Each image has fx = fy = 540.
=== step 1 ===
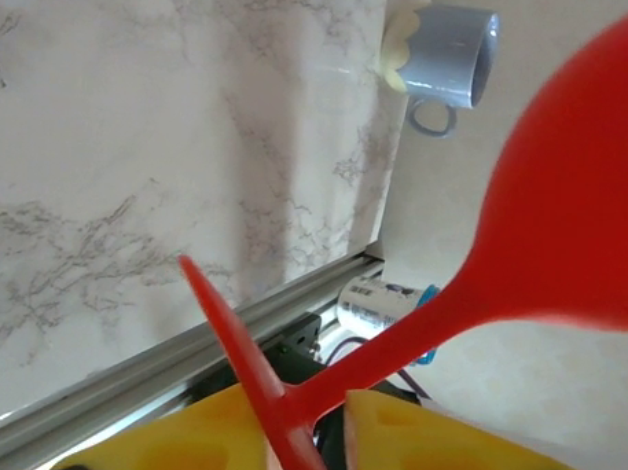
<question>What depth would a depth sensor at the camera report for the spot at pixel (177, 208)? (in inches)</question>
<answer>Its depth is about 12.5 inches.</answer>
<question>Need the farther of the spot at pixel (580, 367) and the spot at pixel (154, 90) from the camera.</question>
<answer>Farther: the spot at pixel (580, 367)</answer>
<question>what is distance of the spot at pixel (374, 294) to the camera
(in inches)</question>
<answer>24.1 inches, roughly.</answer>
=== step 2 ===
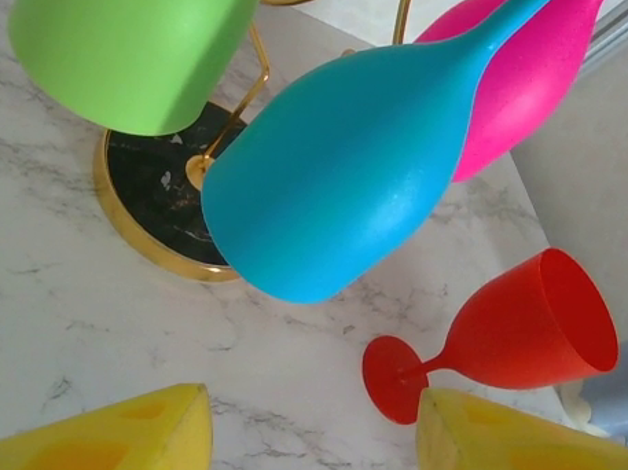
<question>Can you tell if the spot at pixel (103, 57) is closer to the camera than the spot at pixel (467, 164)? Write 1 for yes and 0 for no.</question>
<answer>1</answer>
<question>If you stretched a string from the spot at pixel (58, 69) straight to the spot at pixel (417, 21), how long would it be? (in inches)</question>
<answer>I get 23.0 inches.</answer>
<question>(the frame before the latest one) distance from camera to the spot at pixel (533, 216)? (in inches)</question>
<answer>The camera is 4.6 inches from the spot at pixel (533, 216).</answer>
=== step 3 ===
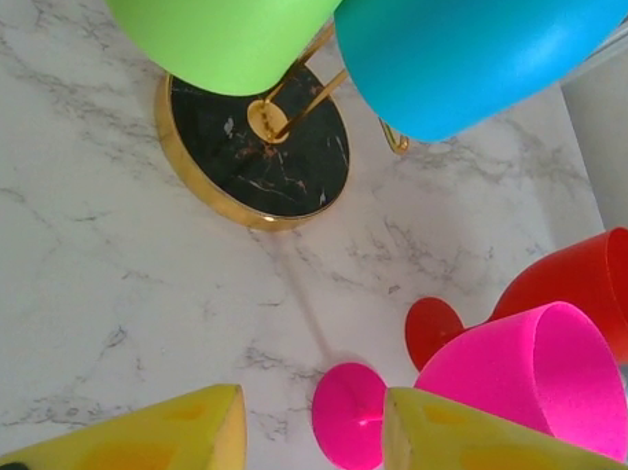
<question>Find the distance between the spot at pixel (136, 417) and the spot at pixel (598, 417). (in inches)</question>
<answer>The distance is about 10.8 inches.</answer>
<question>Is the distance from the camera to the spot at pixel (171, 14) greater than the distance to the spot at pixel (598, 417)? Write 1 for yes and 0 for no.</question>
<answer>0</answer>
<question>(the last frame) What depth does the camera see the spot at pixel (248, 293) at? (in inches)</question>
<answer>It's about 14.1 inches away.</answer>
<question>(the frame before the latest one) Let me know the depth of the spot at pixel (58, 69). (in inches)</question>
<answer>Its depth is about 7.6 inches.</answer>
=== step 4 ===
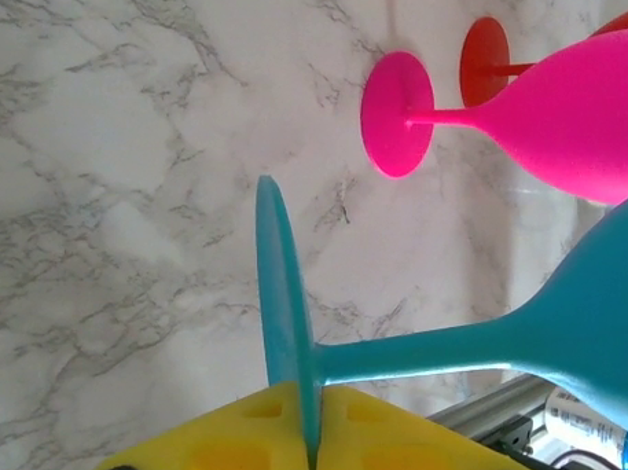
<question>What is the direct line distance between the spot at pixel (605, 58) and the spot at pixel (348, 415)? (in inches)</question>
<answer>Close to 8.3 inches.</answer>
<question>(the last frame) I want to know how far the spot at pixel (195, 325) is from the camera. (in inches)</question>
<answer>Estimated at 9.5 inches.</answer>
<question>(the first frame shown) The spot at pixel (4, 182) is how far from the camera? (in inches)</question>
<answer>About 8.4 inches from the camera.</answer>
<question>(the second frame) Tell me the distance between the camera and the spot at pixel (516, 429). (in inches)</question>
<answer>It's about 2.9 inches away.</answer>
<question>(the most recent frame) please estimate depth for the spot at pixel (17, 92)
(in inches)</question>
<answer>Roughly 6.9 inches from the viewpoint.</answer>
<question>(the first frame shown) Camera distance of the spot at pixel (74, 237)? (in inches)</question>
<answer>It's roughly 10.0 inches from the lens.</answer>
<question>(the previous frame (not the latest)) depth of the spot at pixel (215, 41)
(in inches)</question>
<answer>Roughly 7.2 inches from the viewpoint.</answer>
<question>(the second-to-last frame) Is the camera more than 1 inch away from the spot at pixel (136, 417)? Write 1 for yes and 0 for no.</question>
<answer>1</answer>
